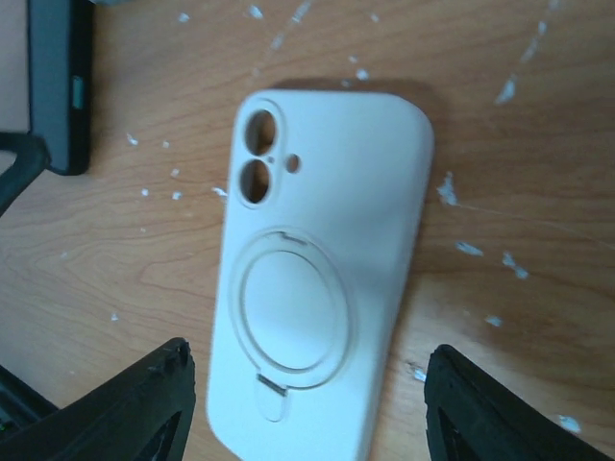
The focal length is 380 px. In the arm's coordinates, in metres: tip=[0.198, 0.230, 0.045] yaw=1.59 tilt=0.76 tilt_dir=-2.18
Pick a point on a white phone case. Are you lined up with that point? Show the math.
White phone case: at (314, 264)
Spot straight below the gripper: (364, 329)
Error right in the picture ≈ -0.018 m
Error up in the picture ≈ 0.018 m
Picture right, in the arm's axes = (cos(yaw), sin(yaw)) = (cos(1.59), sin(1.59)) = (-0.019, 1.000)
Picture up, in the arm's axes = (-sin(yaw), cos(yaw)) = (-1.000, -0.019)
Move = error right * picture right + error up * picture up = -0.018 * (-0.019, 1.000) + 0.018 * (-1.000, -0.019) = (-0.018, -0.018) m
New position = tip + move = (0.198, 0.230) + (-0.018, -0.018) = (0.180, 0.212) m
Length of the move = sqrt((-0.018)^2 + (-0.018)^2) = 0.025 m
Lined up (within 0.02 m)? 0.025 >= 0.02, so no
